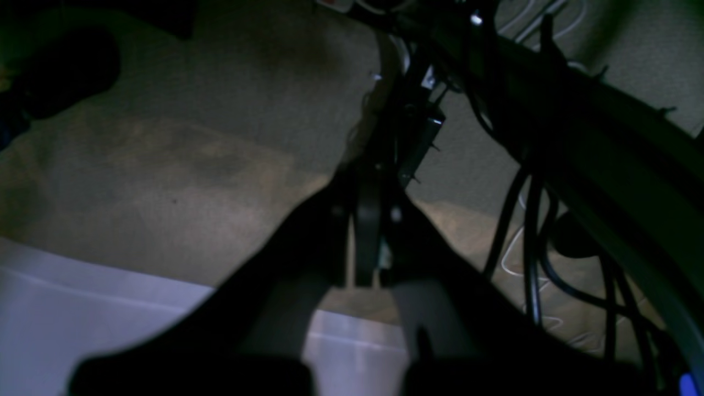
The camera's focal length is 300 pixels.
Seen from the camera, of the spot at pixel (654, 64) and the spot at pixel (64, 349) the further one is the spot at pixel (64, 349).
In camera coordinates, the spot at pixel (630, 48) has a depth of 0.487 m.
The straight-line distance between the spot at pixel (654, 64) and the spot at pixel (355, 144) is 0.550 m.
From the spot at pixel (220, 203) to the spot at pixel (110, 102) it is 0.303 m.
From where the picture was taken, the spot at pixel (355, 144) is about 0.659 m away.
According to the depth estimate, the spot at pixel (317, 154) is 0.677 m from the camera.
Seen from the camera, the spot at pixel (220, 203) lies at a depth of 0.757 m.
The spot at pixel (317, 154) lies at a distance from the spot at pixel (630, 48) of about 0.596 m.
